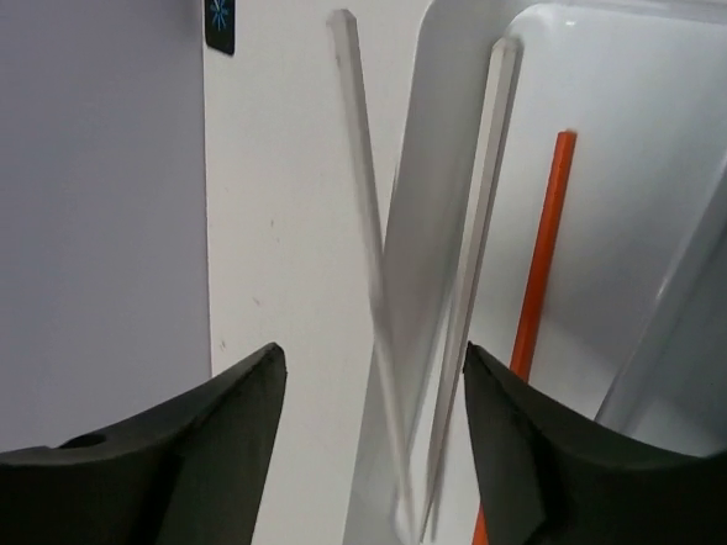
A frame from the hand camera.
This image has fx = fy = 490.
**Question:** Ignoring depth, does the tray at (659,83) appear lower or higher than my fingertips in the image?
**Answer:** higher

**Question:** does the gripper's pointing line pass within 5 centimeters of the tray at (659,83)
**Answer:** no

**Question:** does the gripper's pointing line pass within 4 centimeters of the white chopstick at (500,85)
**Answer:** no

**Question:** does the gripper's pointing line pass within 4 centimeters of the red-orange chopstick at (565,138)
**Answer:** no

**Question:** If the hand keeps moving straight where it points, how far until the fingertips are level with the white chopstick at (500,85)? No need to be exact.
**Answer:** 6 centimeters

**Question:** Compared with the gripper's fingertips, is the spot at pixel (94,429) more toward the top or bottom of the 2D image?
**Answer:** bottom

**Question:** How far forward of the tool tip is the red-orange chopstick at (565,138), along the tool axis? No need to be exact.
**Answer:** 4 centimeters

